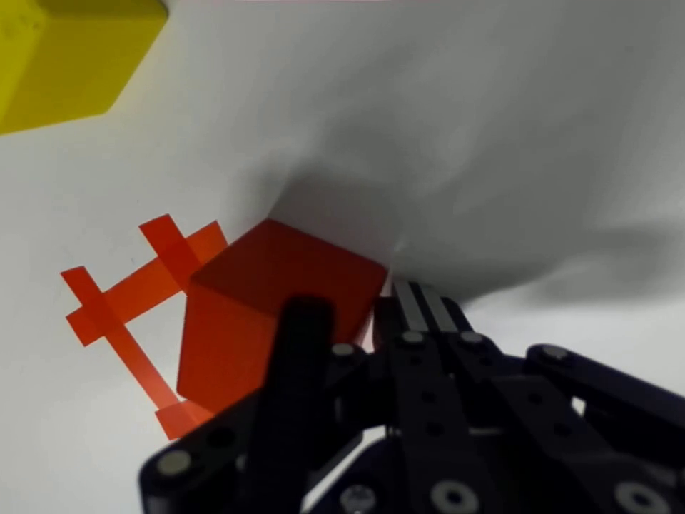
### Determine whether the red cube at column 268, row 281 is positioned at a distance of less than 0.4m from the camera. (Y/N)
Y

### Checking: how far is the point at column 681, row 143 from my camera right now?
From where the picture was taken, the point at column 681, row 143 is about 0.129m away.

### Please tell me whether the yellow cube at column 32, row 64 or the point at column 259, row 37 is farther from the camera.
Depth comparison of the yellow cube at column 32, row 64 and the point at column 259, row 37: the farther is the point at column 259, row 37.

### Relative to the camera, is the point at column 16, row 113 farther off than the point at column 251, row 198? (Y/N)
N

